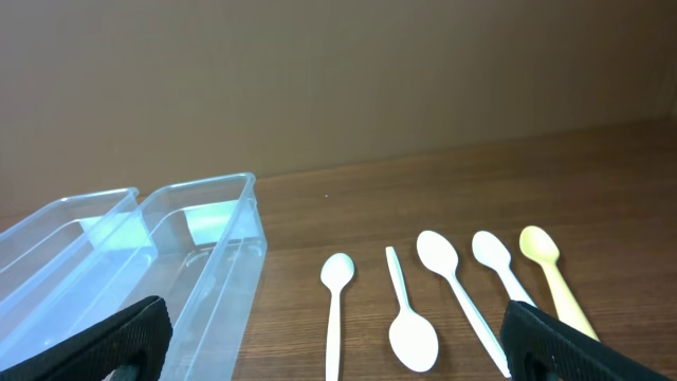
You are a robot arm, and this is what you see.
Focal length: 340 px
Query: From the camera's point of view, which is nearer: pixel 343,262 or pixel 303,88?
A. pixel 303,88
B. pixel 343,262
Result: B
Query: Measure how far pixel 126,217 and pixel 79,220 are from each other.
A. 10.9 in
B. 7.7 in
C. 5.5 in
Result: C
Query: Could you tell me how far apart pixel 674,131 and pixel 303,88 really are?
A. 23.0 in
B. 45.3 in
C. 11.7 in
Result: A
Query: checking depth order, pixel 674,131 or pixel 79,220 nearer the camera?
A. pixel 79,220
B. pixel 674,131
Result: A
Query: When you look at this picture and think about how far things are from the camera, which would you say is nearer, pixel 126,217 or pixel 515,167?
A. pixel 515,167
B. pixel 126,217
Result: B
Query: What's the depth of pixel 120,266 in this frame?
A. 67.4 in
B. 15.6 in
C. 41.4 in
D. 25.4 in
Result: B
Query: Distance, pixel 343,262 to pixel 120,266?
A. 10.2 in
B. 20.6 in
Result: A
